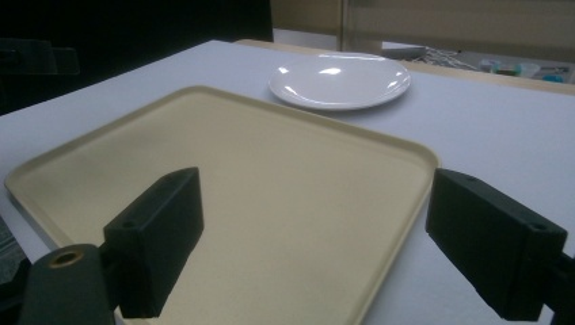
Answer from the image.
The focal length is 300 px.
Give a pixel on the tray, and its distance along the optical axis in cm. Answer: <258, 183>, 29.3 cm
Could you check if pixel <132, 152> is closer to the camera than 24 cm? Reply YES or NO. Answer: NO
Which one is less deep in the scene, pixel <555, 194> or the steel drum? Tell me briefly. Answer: I don't see the steel drum anywhere in the frame.
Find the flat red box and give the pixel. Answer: I don't see any flat red box in this image.
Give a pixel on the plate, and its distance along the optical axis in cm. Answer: <339, 80>, 46.6 cm
